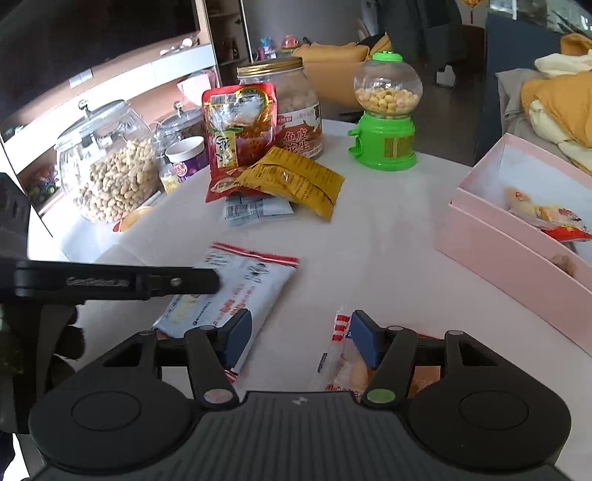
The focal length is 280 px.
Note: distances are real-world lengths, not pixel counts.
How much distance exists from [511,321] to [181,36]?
7.940 feet

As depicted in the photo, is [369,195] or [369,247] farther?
[369,195]

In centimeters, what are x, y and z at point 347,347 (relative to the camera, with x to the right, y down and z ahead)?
(3.2, 6.5, 17.5)

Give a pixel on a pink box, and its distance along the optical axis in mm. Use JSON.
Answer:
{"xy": [518, 259], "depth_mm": 158}

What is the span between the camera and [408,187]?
297 millimetres

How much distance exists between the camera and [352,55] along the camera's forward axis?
1156 millimetres

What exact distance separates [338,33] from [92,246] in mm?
4265

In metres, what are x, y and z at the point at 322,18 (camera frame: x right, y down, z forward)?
(0.307, -3.199, 2.808)

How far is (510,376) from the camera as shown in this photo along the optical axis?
53 millimetres

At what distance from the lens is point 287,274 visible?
0.211m

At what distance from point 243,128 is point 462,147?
1.717 meters

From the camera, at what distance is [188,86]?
5.734ft

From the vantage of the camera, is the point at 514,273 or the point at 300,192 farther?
the point at 300,192

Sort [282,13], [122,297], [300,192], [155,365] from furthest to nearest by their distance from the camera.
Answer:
[282,13] > [300,192] > [122,297] > [155,365]

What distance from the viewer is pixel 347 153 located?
14.58 inches

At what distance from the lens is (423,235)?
240mm

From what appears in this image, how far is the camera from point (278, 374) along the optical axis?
0.546 feet

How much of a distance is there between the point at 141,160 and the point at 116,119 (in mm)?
126
